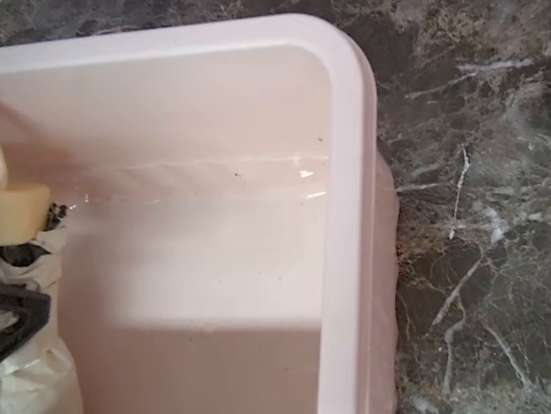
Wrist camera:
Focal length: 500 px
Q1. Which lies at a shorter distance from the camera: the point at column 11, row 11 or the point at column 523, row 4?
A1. point at column 523, row 4

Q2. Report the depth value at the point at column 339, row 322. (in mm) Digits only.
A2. 156

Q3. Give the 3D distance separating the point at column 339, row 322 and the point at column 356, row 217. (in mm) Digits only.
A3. 30

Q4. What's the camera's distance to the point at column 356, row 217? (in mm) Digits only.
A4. 159

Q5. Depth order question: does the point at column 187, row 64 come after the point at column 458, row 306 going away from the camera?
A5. No

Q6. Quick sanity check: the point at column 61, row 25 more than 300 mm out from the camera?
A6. Yes

